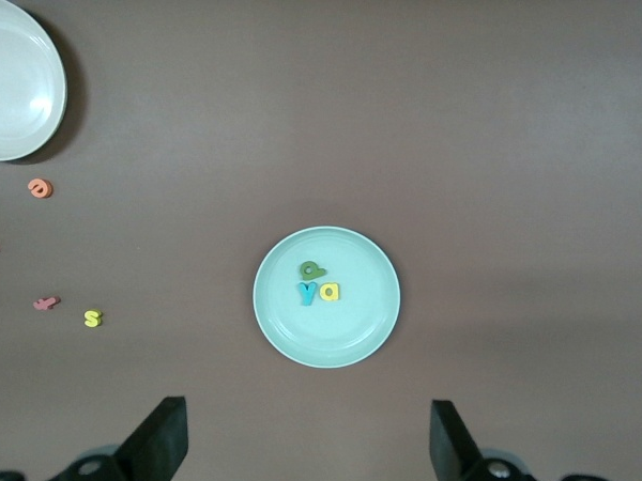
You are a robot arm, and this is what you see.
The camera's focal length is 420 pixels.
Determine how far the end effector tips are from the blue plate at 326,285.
41.2 cm
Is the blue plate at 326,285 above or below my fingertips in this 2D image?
above
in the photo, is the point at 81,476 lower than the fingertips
yes
